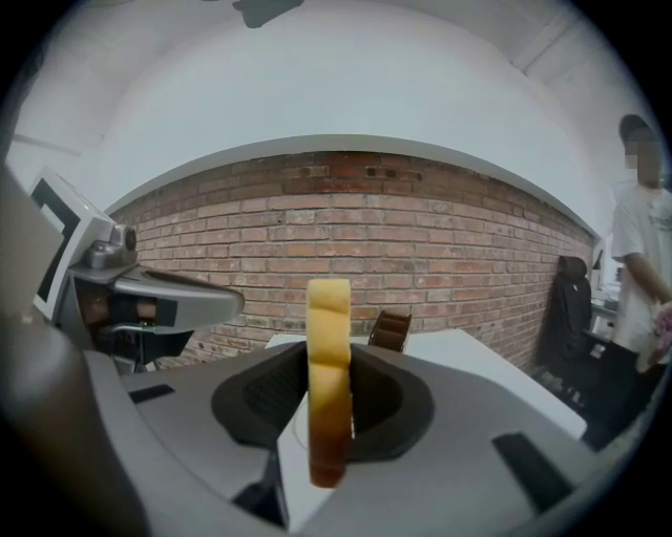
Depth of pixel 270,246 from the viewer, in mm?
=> 560 millimetres.
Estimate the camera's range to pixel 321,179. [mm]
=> 527 millimetres.
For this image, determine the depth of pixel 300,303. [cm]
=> 57.8 centimetres.
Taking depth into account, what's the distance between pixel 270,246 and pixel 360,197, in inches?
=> 14.6 inches.
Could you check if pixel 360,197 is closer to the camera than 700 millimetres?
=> Yep.
